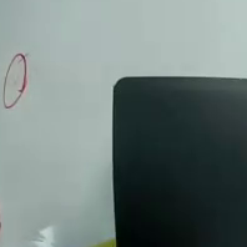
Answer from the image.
Query: From where this photo was taken, how far away is the eraser @ x=186, y=206? In centimetres, please.
Result: It's about 8.0 cm away.
Query: From where this photo was taken, how far away is the surface at x=70, y=35? In centimetres, please.
Result: It's about 22.1 cm away.
Query: From where this photo was taken, how far away is the surface at x=188, y=162? In centimetres, please.
Result: It's about 8.0 cm away.
Query: From where this photo was taken, how far away is the surface at x=131, y=151? In centimetres, please.
Result: It's about 8.5 cm away.
Query: From where this photo was taken, how far away is the surface at x=71, y=170? In centimetres, please.
Result: It's about 20.5 cm away.
